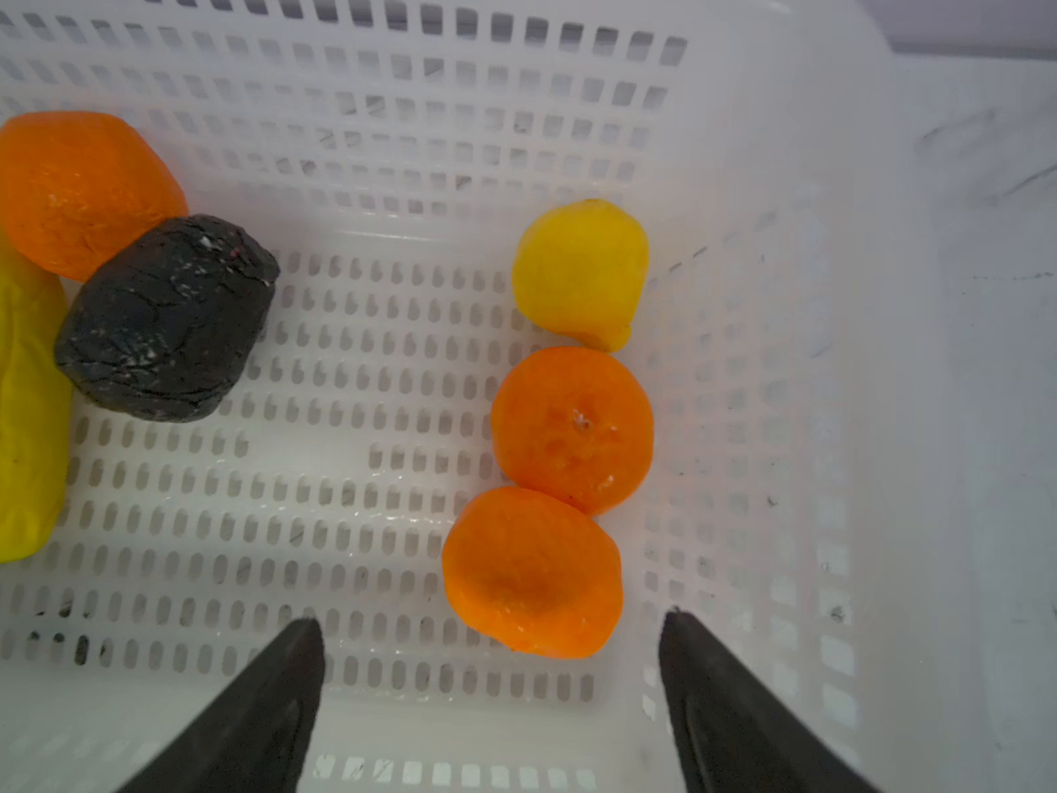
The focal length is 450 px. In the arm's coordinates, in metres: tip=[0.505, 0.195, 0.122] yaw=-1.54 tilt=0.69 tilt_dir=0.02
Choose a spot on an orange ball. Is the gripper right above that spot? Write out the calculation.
Orange ball: pixel (571, 417)
Where the gripper would land: (480, 593)
Error right in the image ≈ 0.032 m
Error up in the image ≈ 0.051 m
Image right, in the arm's axes = (cos(yaw), sin(yaw)) = (cos(-1.54), sin(-1.54)) = (0.031, -1.000)
Image up, in the arm's axes = (-sin(yaw), cos(yaw)) = (1.000, 0.031)
Move = error right · image right + error up · image up = 0.032 · (0.031, -1.000) + 0.051 · (1.000, 0.031) = (0.052, -0.030) m
New position = tip + move = (0.505, 0.195) + (0.052, -0.030) = (0.557, 0.165) m
Distance to move = √(0.052² + (-0.030)²) = 0.060 m
Lined up (within 0.02 m)? 0.060 ≥ 0.02, so no
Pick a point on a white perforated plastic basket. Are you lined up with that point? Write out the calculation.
White perforated plastic basket: pixel (382, 130)
Where the gripper would land: (480, 593)
Error right in the image ≈ -0.036 m
Error up in the image ≈ 0.151 m
Image right, in the arm's axes = (cos(yaw), sin(yaw)) = (cos(-1.54), sin(-1.54)) = (0.031, -1.000)
Image up, in the arm's axes = (-sin(yaw), cos(yaw)) = (1.000, 0.031)
Move = error right · image right + error up · image up = -0.036 · (0.031, -1.000) + 0.151 · (1.000, 0.031) = (0.150, 0.041) m
New position = tip + move = (0.505, 0.195) + (0.150, 0.041) = (0.655, 0.236) m
Distance to move = √(0.150² + 0.041²) = 0.156 m
Lined up (within 0.02 m)? 0.156 ≥ 0.02, so no
